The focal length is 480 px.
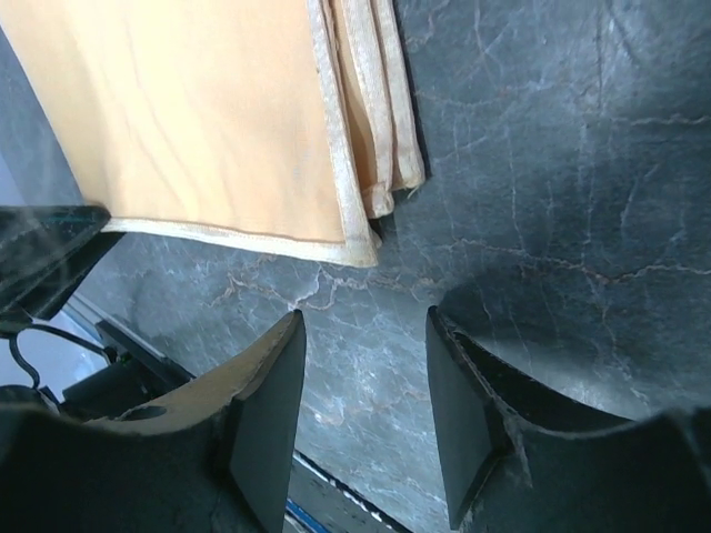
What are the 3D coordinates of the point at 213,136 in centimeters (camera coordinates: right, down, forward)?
(-5.6, -5.2, 19.3)

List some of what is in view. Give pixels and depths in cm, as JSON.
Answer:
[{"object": "napkin", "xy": [203, 111], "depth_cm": 19.1}]

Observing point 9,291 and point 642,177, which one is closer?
point 642,177

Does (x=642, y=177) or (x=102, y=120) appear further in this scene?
(x=102, y=120)

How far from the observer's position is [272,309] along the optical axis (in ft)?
0.749

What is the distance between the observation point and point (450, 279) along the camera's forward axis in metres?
0.140

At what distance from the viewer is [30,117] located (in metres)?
0.379

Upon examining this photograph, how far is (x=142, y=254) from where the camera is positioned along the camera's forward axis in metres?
0.330

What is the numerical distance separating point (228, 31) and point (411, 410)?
14.9 centimetres

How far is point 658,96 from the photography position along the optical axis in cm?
8.5

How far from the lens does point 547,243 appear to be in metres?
0.113

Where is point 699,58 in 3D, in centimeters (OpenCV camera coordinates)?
(5.8, -3.5, 7.9)

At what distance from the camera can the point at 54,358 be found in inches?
26.60

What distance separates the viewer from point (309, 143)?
153 millimetres

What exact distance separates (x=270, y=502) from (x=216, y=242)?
143mm

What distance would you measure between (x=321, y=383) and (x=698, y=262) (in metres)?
0.166

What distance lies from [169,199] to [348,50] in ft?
0.497

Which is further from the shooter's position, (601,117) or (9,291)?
(9,291)
